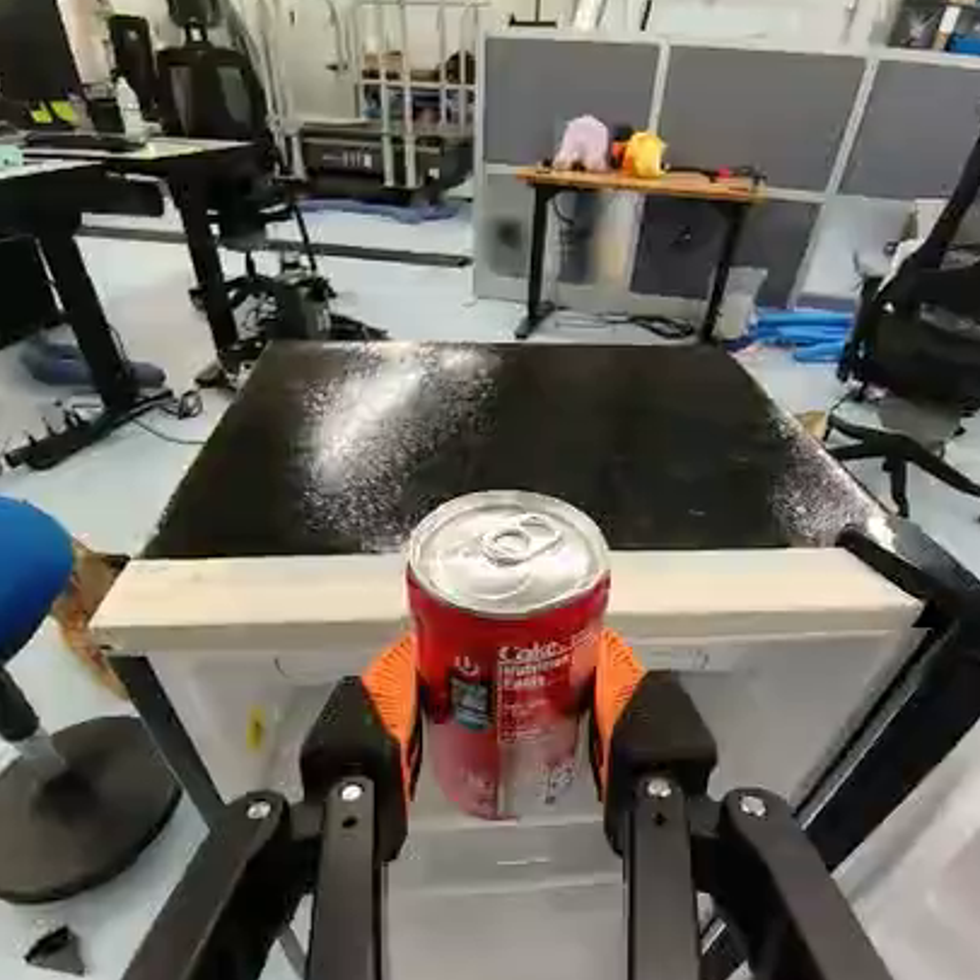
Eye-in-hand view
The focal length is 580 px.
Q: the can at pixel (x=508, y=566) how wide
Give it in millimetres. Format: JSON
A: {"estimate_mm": 50}
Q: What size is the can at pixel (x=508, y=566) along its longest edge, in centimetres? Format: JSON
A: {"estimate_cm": 10.9}
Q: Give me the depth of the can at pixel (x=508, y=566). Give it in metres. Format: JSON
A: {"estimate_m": 0.156}
